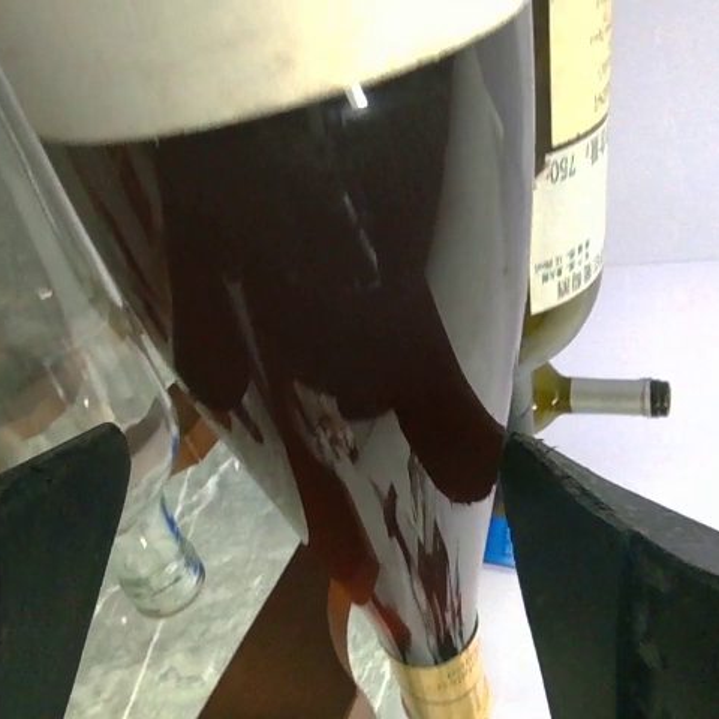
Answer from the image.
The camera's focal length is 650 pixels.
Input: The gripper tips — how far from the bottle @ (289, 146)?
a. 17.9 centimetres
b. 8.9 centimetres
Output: b
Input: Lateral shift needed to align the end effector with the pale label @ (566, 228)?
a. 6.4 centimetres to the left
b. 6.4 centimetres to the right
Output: b
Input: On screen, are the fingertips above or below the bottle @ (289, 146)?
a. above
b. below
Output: b
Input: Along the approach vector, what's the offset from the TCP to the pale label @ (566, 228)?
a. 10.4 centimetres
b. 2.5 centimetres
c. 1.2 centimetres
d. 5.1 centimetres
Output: d
